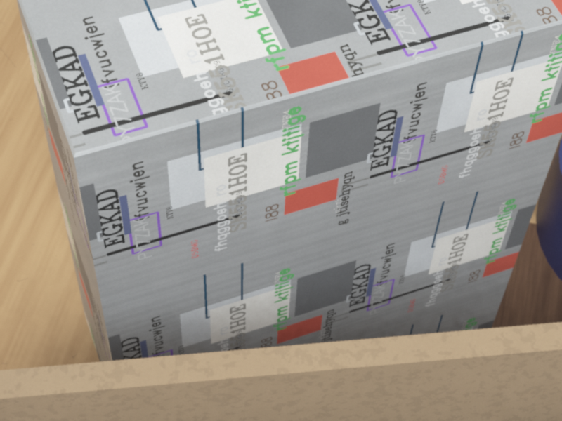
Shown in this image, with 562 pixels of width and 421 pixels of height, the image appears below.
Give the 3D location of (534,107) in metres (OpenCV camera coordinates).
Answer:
(0.081, -0.033, 0.378)

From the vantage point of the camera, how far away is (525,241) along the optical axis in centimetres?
53.8

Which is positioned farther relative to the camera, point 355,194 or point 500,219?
point 500,219

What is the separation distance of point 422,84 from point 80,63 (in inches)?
3.87

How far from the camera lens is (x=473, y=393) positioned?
332 mm

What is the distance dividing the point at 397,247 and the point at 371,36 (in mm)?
102

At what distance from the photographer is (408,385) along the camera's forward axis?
12.70 inches

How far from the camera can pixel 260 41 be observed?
338 millimetres

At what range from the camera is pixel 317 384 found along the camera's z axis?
316 mm

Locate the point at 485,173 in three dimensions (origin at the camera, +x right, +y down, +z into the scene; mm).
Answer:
(69, -12, 400)

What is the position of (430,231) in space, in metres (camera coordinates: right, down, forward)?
(0.053, 0.007, 0.419)

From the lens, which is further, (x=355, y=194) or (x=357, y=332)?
(x=357, y=332)

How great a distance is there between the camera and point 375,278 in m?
0.432

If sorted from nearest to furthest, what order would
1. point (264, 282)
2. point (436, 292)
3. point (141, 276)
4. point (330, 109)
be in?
1. point (330, 109)
2. point (141, 276)
3. point (264, 282)
4. point (436, 292)

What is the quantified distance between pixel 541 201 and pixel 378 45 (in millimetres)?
222

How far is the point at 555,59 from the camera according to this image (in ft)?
1.183

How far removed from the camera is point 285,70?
332 mm

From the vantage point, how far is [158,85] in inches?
12.90

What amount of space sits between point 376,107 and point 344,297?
108mm

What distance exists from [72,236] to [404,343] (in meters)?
0.160

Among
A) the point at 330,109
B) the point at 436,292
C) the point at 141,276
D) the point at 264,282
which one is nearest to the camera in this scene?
the point at 330,109

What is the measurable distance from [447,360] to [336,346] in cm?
3.0

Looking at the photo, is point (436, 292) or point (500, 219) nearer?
point (500, 219)
